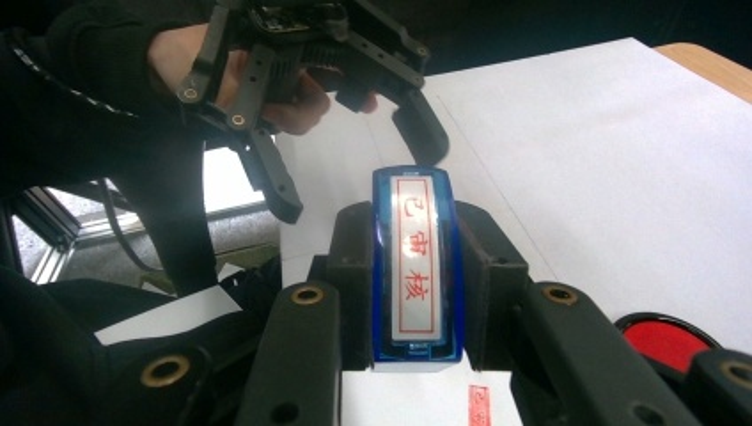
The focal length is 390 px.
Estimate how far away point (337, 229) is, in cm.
9.3
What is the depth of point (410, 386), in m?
0.24
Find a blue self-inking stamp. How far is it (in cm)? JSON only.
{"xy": [419, 318], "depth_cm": 8.5}
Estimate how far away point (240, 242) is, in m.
1.25
